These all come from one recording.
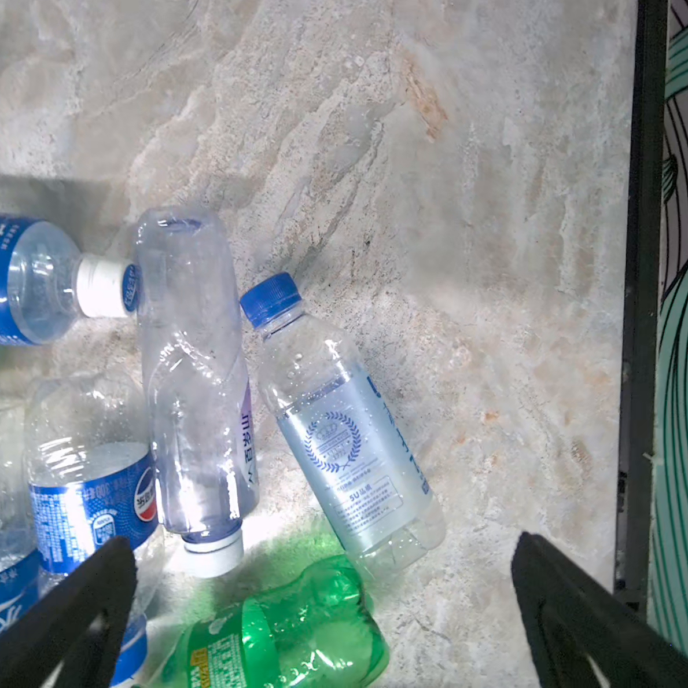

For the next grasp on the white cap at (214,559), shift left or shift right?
left
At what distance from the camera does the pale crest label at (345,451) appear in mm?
201
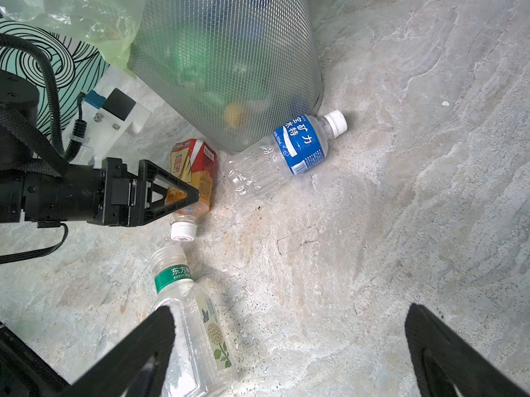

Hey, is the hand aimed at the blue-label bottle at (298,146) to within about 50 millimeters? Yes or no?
Yes.
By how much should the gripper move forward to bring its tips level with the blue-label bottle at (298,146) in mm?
220
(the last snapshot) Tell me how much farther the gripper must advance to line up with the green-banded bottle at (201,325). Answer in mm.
100
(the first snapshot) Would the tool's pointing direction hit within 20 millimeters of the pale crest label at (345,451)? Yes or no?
No.
